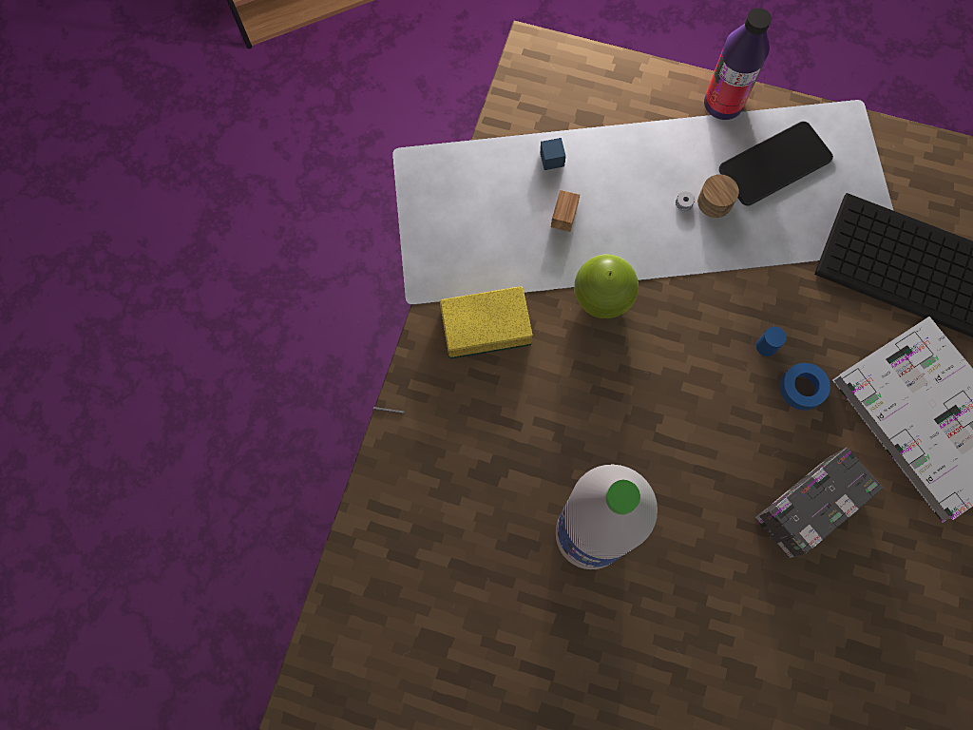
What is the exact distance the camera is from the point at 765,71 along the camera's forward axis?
7.335 ft

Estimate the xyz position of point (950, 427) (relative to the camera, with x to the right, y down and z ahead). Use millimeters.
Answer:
(586, 79, 1111)

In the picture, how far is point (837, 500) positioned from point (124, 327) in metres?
1.638

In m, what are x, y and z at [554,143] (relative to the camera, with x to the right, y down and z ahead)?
(0.095, -0.311, 1.233)

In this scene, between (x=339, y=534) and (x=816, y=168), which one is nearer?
(x=339, y=534)

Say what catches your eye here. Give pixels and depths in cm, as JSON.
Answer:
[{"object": "block", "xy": [564, 210], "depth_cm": 120.5}]

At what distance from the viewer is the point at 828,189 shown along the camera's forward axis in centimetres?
123.8

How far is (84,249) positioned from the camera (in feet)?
6.947

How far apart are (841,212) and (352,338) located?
1160mm

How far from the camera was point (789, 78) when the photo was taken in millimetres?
2229

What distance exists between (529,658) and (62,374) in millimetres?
1448

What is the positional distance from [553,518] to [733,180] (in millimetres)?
522

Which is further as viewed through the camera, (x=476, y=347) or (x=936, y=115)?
(x=936, y=115)

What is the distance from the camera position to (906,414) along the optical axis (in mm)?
1116

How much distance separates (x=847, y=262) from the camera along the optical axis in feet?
3.903

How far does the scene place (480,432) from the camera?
114.4 centimetres

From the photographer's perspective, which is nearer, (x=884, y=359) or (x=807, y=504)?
(x=807, y=504)

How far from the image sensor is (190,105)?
223.1cm
